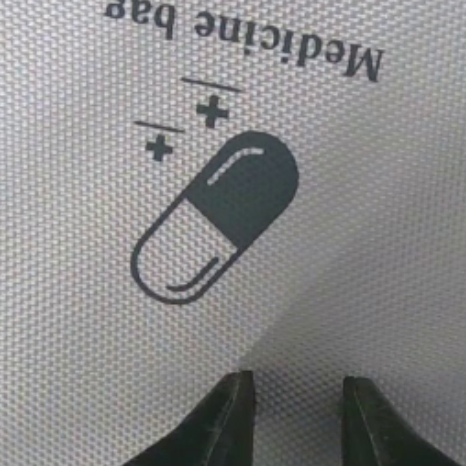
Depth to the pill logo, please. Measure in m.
0.136 metres
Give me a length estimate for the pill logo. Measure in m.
0.039 metres
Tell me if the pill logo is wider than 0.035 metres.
Nope
